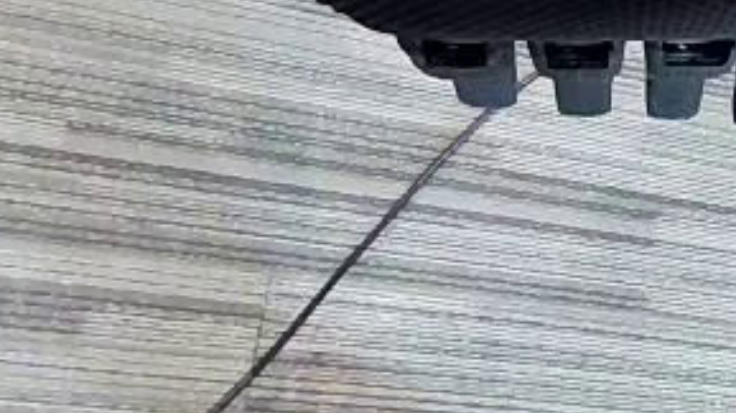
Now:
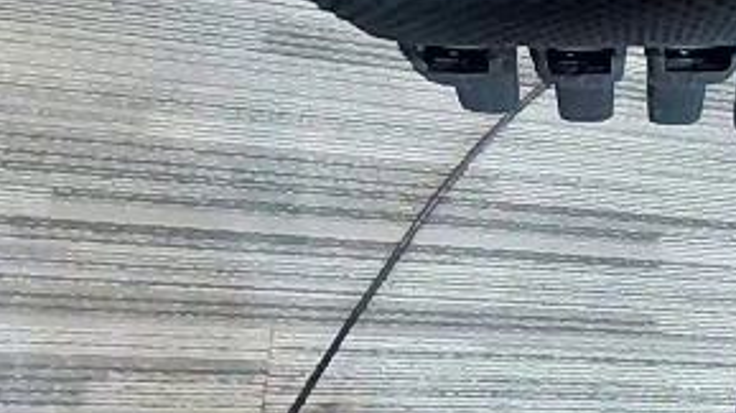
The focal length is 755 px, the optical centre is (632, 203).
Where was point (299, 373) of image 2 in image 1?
[292, 320]
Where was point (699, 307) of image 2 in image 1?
[692, 287]
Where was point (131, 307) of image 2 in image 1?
[134, 242]
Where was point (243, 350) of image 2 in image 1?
[240, 293]
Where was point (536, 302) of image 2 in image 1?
[531, 268]
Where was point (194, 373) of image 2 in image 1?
[191, 312]
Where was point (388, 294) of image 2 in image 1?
[387, 250]
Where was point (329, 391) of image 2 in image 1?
[322, 340]
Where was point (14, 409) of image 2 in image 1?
[11, 333]
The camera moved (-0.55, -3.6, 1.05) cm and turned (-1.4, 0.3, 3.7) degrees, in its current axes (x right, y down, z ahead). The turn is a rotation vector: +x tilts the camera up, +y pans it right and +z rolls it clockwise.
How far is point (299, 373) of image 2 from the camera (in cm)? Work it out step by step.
Same point in image 1: (292, 320)
Lens distortion: small
Without the rotation = (292, 320) rotated by (1.4, -0.3, -3.7) degrees = (296, 323)
Shift in y = 323 - 373 = -50 px
Pixels from centre = 323 - 203 = 120 px
Depth = (focal length * move down - pixels from centre * move ahead) / shift = (755 * (-3.6) - 120 * 1.05) / (-50) = (-2718 - 126) / (-50) = -2844 / (-50) = 56.9 cm
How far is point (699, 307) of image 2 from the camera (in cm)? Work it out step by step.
Same point in image 1: (692, 287)
Lens distortion: small
Without the rotation = (692, 287) rotated by (1.4, -0.3, -3.7) degrees = (693, 264)
Shift in y = 264 - 307 = -43 px
Pixels from centre = 264 - 203 = 61 px
Depth = (focal length * move down - pixels from centre * move ahead) / shift = (755 * (-3.6) - 61 * 1.05) / (-43) = (-2718 - 64.05) / (-43) = -2782.05 / (-43) = 64.7 cm
